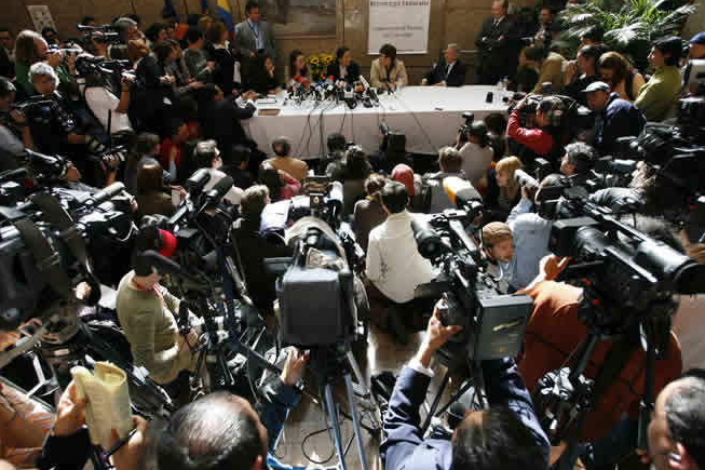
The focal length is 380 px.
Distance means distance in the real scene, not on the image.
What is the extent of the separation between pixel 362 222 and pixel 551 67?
3.74 m

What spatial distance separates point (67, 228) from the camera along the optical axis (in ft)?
4.03

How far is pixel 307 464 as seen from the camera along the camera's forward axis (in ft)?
7.04

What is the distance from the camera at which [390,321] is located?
2884 millimetres

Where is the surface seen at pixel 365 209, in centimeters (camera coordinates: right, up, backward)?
(11, 21, -316)

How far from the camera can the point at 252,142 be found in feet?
15.5

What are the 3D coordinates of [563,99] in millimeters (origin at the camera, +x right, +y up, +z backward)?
(1986, 1273, -3626)

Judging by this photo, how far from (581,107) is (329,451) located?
3508mm

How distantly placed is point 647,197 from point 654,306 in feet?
4.02

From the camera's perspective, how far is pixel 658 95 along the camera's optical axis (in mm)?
3661

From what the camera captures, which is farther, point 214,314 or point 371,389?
point 371,389

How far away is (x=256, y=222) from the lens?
9.11 feet

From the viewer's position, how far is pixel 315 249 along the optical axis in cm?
137

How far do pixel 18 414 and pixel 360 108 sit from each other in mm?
4624

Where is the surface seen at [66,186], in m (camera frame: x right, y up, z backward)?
(-1.63, 0.28, -2.17)

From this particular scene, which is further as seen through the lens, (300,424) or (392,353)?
(392,353)

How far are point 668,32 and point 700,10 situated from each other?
1.87 feet

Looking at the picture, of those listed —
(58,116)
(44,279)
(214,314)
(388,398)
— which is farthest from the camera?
(58,116)

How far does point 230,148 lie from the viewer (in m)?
4.48

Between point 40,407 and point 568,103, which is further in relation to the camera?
point 568,103

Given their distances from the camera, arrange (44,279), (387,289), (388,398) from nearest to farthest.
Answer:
(44,279) → (388,398) → (387,289)

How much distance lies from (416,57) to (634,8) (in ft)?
12.8

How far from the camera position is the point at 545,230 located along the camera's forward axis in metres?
2.42
